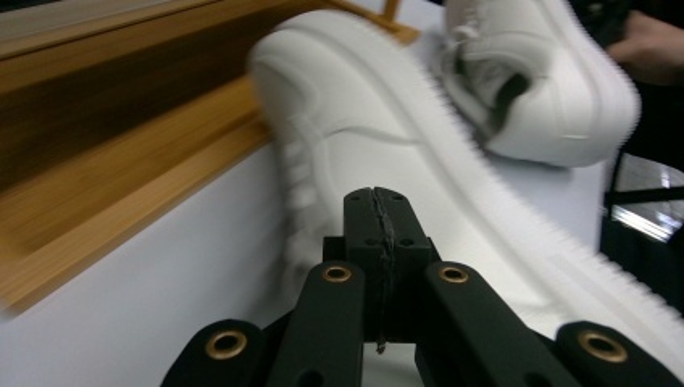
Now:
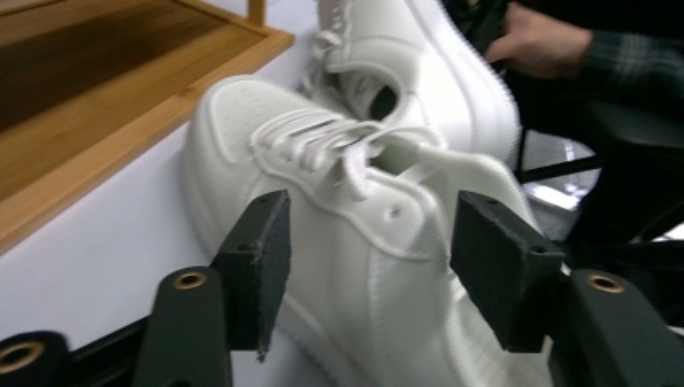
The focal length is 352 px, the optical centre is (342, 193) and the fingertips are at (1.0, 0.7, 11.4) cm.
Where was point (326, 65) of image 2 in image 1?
[462, 54]
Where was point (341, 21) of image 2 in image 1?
[475, 19]
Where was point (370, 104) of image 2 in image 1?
[498, 89]
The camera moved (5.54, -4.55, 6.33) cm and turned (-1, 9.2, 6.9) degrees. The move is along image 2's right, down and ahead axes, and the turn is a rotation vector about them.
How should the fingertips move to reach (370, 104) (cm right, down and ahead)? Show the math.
Same point in image 1: (498, 89)
Lens distortion: small
Corrected for the turn = (498, 89) rotated by (1, -9.2, -6.9) degrees = (422, 74)
Disparity in x = 422 − 370 = 52 px
Pixels from centre = 422 − 342 = 80 px
Depth = (focal length × move right − pixels from centre × move ahead) / disparity = (352 × 5.54 − 80 × 6.33) / 52 = (1950.08 − 506.4) / 52 = 1443.68 / 52 = 27.8 cm
Right of the camera = (x − centre x) × depth / focal length = (370 − 342) × 27.8 / 352 = 2.2 cm
Down from the camera = (y − centre y) × depth / focal length = (104 − 193) × 27.8 / 352 = -7.0 cm
Offset = (right, down, depth) − fingertips = (2.2, -7.0, 27.8) − (1.0, 0.7, 11.4) = (1.2, -7.7, 16.4) cm
Between the fingers? no
